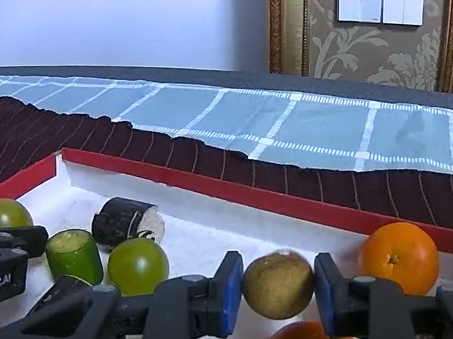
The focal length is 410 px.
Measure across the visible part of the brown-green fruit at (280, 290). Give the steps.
True size ≈ 2.3 cm
Endpoints: (266, 255), (291, 317)
Size in the image = √((291 - 266)² + (317 - 255)²) = 67 px
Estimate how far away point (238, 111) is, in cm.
44.5
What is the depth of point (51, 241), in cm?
20.5
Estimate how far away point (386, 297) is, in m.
0.085
